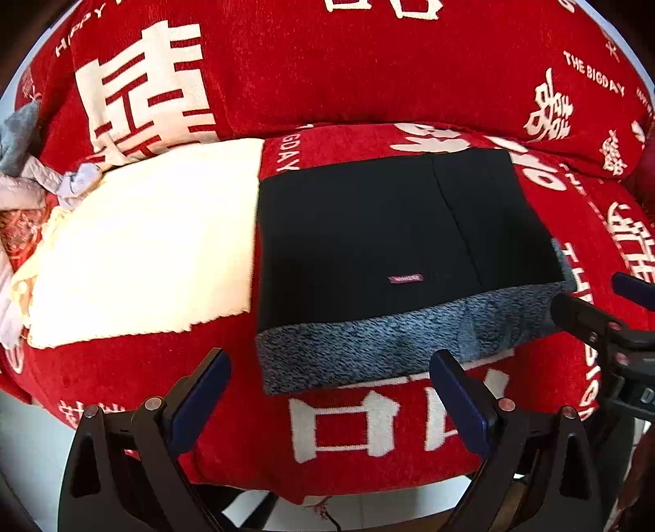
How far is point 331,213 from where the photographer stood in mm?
187

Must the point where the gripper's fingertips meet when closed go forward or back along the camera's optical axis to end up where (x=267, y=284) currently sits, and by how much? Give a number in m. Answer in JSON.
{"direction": "forward", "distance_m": 0.034}

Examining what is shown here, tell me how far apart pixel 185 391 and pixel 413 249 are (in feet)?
0.51

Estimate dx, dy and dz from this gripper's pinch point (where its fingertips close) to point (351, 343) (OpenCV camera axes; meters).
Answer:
(0.012, 0.001, 0.004)

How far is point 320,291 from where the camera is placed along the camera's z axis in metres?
0.15

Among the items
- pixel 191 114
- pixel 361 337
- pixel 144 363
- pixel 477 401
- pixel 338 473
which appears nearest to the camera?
pixel 477 401

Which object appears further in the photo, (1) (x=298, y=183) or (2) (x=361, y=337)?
(1) (x=298, y=183)

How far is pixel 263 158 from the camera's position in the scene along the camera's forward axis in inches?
14.11

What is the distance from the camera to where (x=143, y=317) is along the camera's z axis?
21.9cm

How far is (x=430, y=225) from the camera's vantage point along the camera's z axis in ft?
0.56

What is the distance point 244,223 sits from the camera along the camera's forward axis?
27.1 centimetres

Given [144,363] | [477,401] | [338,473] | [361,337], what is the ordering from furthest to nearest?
[144,363] → [338,473] → [361,337] → [477,401]

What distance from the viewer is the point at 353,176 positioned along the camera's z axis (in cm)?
20.5

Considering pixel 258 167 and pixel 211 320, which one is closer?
pixel 211 320

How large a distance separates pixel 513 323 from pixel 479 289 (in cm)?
3.7

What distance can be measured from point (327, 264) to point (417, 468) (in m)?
0.18

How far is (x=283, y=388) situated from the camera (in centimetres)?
13.3

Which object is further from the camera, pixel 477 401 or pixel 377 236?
pixel 377 236

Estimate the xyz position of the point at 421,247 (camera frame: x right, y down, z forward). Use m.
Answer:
(0.063, -0.022, 0.164)

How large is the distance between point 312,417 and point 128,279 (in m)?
0.27

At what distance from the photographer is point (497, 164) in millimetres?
194

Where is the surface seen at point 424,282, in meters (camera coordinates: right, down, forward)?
(0.060, 0.003, 0.152)

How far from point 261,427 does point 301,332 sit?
0.354 ft

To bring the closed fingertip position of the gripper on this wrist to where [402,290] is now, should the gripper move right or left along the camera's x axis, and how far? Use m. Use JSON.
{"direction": "right", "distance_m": 0.044}

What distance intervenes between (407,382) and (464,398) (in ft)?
0.38

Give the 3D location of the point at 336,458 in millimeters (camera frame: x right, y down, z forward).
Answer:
(5, 145, 166)

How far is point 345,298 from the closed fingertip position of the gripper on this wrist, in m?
0.03
